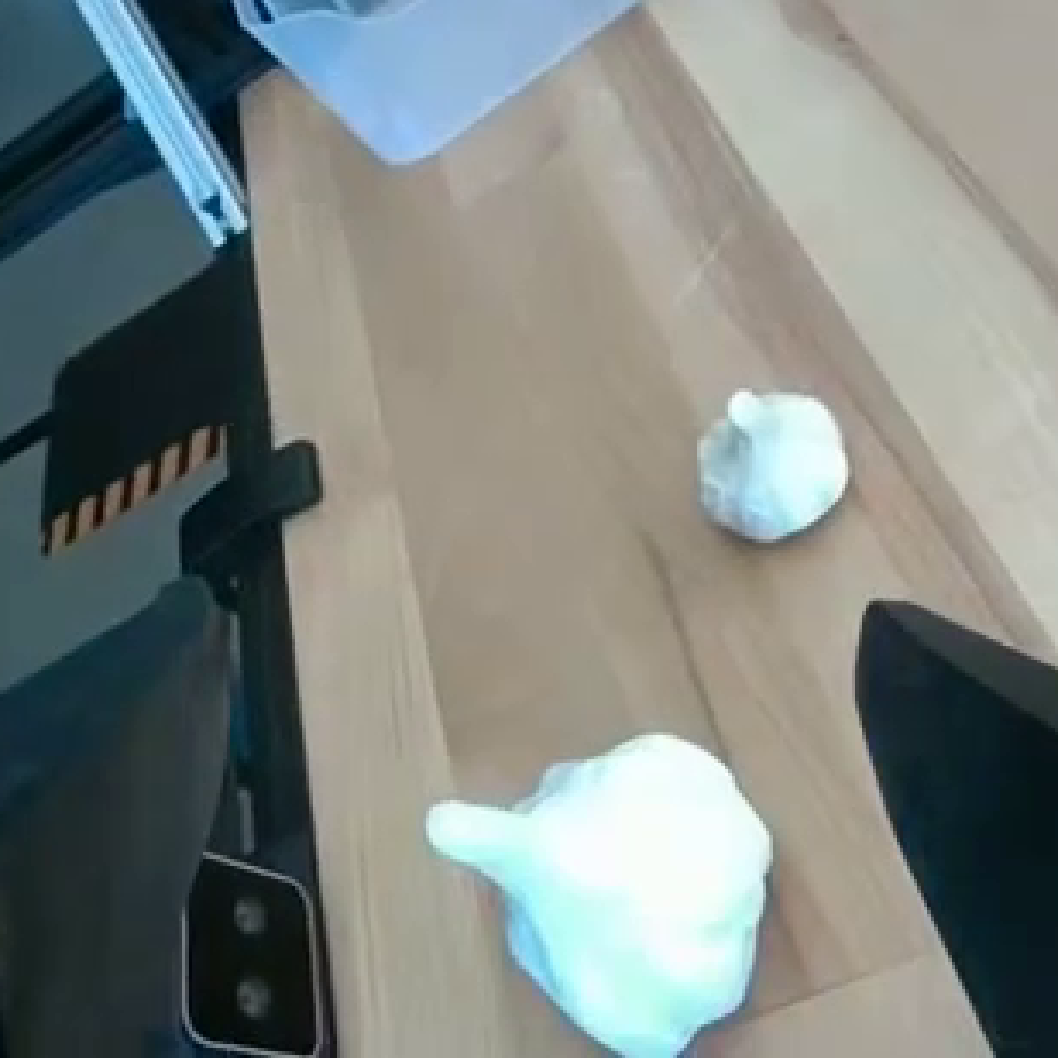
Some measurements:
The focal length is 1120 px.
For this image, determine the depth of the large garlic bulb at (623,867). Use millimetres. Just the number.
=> 202
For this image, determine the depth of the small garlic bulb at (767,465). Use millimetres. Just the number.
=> 257
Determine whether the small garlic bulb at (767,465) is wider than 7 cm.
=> Nope
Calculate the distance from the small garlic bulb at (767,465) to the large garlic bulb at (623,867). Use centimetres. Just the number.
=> 9.9
